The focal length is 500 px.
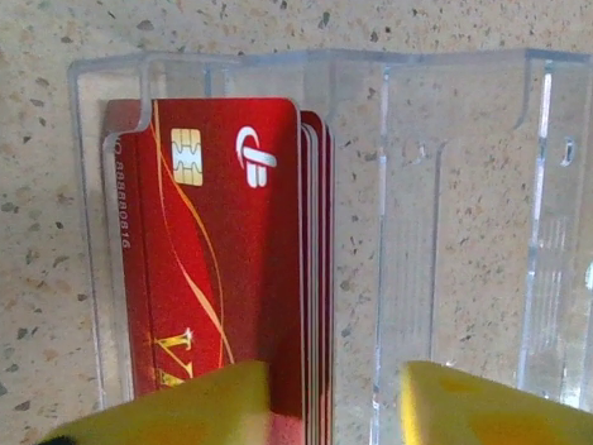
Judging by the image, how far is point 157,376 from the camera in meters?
0.117

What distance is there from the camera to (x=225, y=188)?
9.0cm

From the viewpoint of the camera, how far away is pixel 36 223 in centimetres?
11.1

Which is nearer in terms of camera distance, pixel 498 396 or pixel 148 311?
pixel 498 396

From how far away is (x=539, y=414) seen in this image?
0.068 m

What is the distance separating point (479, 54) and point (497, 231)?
0.079 m

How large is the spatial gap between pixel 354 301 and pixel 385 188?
0.132ft

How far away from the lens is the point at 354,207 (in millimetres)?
164

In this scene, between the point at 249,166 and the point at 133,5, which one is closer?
the point at 249,166

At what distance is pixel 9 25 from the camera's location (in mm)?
101

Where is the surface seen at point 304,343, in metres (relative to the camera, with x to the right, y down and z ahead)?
(0.001, 0.021, 0.086)

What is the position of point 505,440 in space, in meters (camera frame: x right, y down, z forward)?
(0.029, 0.030, 0.068)

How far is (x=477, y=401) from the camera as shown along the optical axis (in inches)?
2.84

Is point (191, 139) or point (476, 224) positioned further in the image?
point (476, 224)

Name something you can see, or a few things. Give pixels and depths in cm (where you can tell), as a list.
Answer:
- red credit cards (225, 235): 9.2 cm
- clear plastic box (464, 210)

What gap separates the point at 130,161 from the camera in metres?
0.109

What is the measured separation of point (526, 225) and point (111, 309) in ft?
0.618

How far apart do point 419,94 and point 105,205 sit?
0.359 feet
